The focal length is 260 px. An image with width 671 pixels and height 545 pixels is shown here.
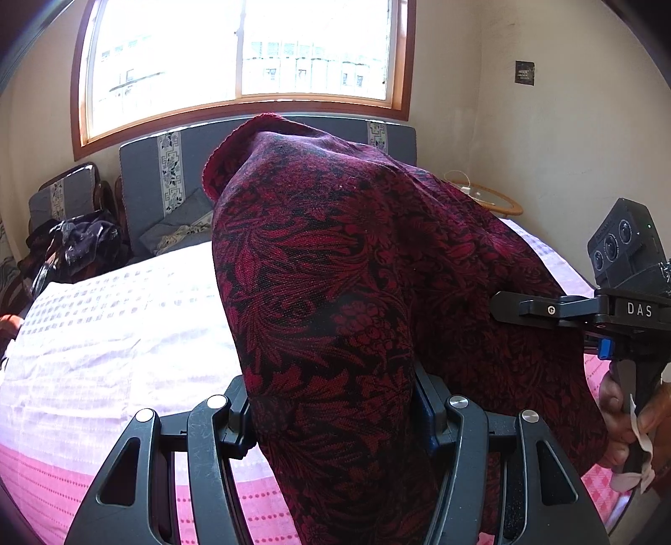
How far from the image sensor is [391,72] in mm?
1132

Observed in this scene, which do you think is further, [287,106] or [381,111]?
[381,111]

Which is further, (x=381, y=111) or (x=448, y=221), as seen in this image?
(x=381, y=111)

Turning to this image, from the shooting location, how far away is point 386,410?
7.6 centimetres

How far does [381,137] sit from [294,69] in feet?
2.068

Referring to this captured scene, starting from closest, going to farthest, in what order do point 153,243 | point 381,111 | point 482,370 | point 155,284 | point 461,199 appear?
1. point 482,370
2. point 461,199
3. point 155,284
4. point 153,243
5. point 381,111

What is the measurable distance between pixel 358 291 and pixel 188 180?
1136mm

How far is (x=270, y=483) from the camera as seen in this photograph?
14.5 cm

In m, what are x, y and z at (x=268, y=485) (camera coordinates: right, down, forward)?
(-0.050, 0.148, 0.143)

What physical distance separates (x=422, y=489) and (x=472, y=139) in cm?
191.7

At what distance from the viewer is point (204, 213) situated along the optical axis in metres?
0.966

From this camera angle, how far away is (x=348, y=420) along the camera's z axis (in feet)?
0.236

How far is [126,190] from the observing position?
796 millimetres

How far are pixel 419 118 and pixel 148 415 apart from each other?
1649mm

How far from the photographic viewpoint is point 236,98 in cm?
99.6

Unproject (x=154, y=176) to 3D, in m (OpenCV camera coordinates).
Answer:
(-0.770, -0.451, 0.840)

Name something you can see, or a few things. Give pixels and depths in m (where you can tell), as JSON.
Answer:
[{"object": "grey cushioned wooden chair", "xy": [67, 193]}, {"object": "bright wood-framed window", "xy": [239, 55]}, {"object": "bed", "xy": [105, 327]}, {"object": "small round wooden side table", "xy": [491, 197], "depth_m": 1.171}]

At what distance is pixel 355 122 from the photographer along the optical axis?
40.93 inches
